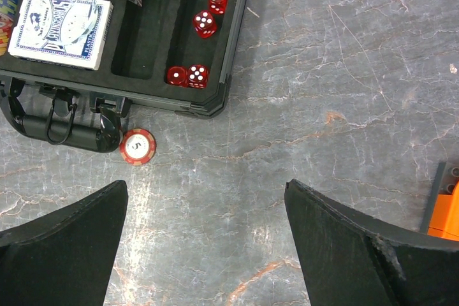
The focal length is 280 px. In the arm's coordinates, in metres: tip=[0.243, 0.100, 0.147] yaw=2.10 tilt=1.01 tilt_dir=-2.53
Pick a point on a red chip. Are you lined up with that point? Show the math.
Red chip: at (137, 146)
Where the gripper would land if it went straight down: (223, 185)
Offset right in the image ~ -0.094 m
Offset up in the image ~ 0.042 m
Image right, in the arm's axes = (cos(yaw), sin(yaw)) = (cos(2.10), sin(2.10)) = (-0.505, 0.863)
Image up, in the arm's axes = (-sin(yaw), cos(yaw)) = (-0.863, -0.505)
Move = offset right * image right + offset up * image up = -0.094 * (-0.505, 0.863) + 0.042 * (-0.863, -0.505) = (0.011, -0.102) m
Goal = tip + move = (0.243, 0.100) + (0.011, -0.102) = (0.254, -0.002) m
Distance to move = sqrt(0.011**2 + (-0.102)**2) = 0.103 m
Lined up (within 0.02 m)? 0.103 >= 0.02, so no
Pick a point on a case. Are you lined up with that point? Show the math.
Case: at (154, 41)
Where the gripper would land if it went straight down: (223, 185)
Offset right in the image ~ -0.066 m
Offset up in the image ~ 0.141 m
Image right, in the arm's axes = (cos(yaw), sin(yaw)) = (cos(2.10), sin(2.10)) = (-0.505, 0.863)
Image up, in the arm's axes = (-sin(yaw), cos(yaw)) = (-0.863, -0.505)
Move = offset right * image right + offset up * image up = -0.066 * (-0.505, 0.863) + 0.141 * (-0.863, -0.505) = (-0.088, -0.128) m
Goal = tip + move = (0.243, 0.100) + (-0.088, -0.128) = (0.155, -0.028) m
Distance to move = sqrt((-0.088)**2 + (-0.128)**2) = 0.155 m
Lined up (within 0.02 m)? 0.155 >= 0.02, so no
